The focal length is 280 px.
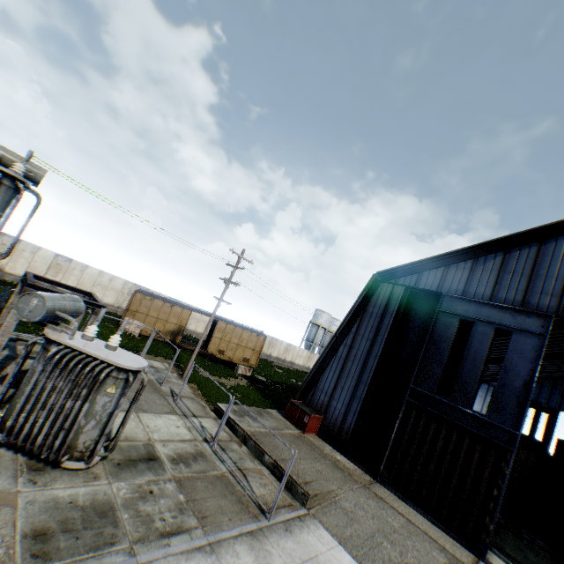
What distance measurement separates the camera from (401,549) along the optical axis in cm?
961

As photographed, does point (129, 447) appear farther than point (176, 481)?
Yes

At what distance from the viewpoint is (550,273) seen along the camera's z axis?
44.1ft

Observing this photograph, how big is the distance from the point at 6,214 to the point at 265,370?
28514mm

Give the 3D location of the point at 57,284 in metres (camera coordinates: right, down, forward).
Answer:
(-9.18, 0.09, 11.55)

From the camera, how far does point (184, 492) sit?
846cm

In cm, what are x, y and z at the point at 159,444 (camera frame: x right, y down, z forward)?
(-444, 592, 1027)

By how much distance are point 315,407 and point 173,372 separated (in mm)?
9718

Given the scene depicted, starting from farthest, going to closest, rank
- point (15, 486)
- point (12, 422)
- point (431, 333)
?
1. point (431, 333)
2. point (12, 422)
3. point (15, 486)

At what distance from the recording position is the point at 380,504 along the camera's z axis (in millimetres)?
11977

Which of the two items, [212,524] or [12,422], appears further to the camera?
[212,524]

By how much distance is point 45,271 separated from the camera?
24.5 m

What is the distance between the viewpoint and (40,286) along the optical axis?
31.3 ft

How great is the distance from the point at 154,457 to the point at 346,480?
8.58 m

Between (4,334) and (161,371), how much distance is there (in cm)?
988

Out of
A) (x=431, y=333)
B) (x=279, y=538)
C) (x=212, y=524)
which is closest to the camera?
(x=212, y=524)

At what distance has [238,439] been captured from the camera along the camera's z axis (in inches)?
527

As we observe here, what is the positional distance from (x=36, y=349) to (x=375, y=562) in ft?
53.6

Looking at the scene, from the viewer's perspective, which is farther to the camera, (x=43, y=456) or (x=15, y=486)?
(x=43, y=456)

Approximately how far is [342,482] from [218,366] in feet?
50.8

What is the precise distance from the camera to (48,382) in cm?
761

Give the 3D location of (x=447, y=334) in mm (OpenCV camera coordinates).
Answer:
(8826, 2801, 15062)

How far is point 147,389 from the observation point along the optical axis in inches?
566
